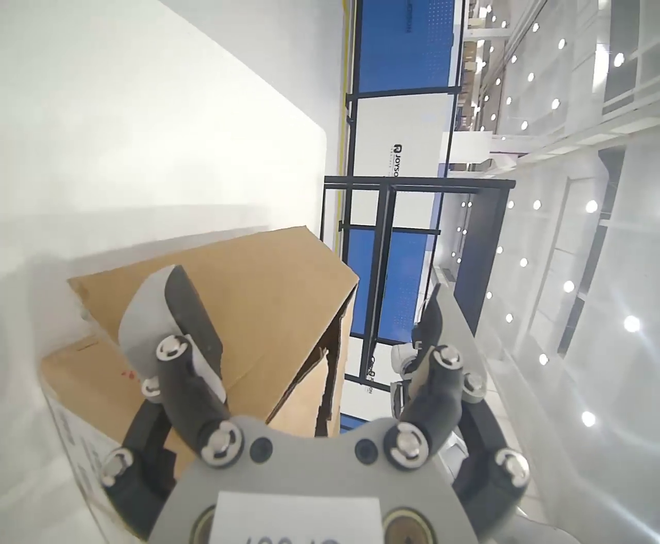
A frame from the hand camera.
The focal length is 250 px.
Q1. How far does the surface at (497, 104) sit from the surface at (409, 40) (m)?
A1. 3.11 m

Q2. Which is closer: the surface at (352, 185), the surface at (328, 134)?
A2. the surface at (352, 185)

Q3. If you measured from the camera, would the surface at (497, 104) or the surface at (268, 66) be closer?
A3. the surface at (268, 66)

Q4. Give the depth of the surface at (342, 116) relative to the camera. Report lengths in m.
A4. 2.53 m

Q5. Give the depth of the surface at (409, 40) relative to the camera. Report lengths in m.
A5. 2.25 m

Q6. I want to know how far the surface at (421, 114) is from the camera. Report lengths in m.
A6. 2.43 m

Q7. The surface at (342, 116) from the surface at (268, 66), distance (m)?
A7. 1.41 m

